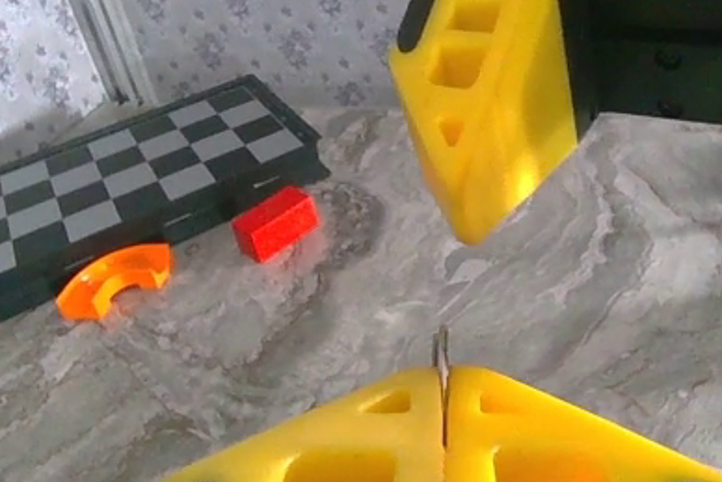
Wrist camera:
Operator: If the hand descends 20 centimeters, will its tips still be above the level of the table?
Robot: yes
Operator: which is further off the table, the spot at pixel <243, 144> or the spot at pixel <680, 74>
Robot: the spot at pixel <680, 74>
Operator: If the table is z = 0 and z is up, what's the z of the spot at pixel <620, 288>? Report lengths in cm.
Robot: approx. 0.0 centimeters
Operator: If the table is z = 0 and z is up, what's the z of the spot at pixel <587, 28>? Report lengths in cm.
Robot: approx. 28.5 centimeters
